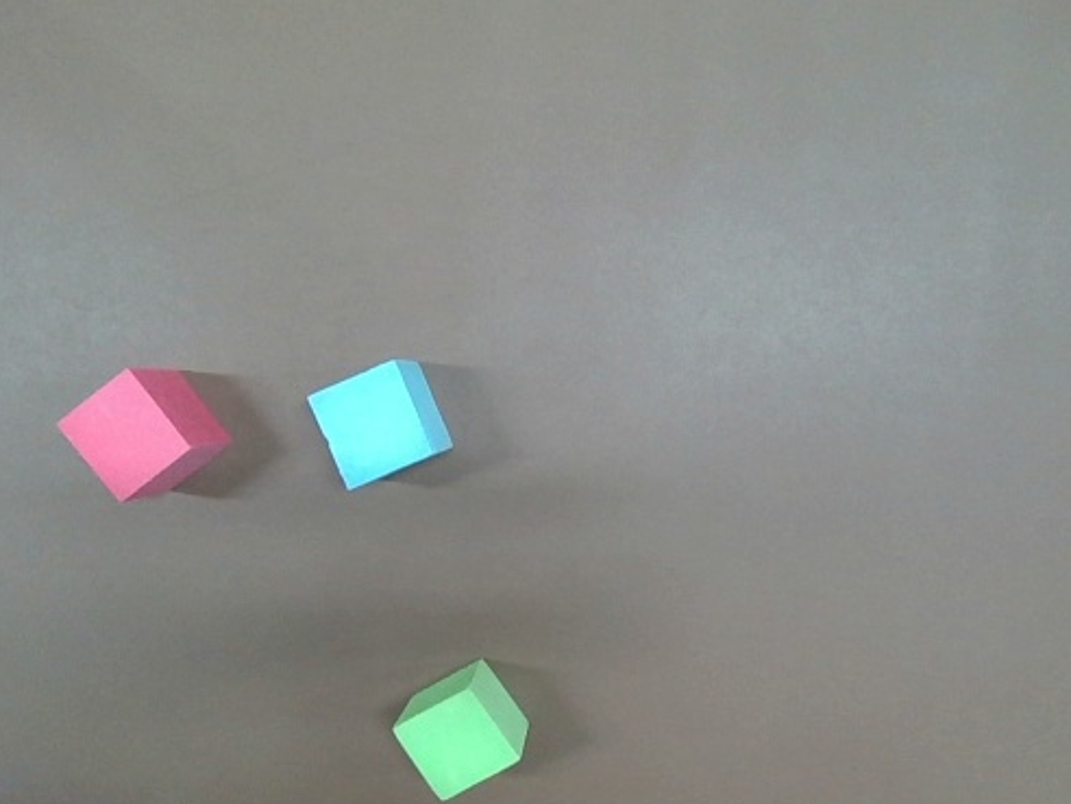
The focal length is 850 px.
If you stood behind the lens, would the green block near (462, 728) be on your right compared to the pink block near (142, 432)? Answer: yes
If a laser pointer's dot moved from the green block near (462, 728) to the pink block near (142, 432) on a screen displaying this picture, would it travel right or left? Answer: left
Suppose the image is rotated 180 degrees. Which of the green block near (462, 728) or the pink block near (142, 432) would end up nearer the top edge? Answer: the green block
